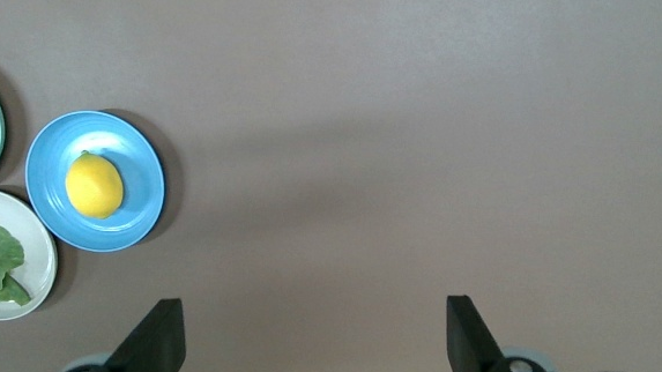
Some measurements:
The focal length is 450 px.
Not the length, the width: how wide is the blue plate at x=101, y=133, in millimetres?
198 millimetres
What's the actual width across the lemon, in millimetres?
79 millimetres
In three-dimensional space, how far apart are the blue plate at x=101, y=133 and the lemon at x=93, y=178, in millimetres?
73 millimetres
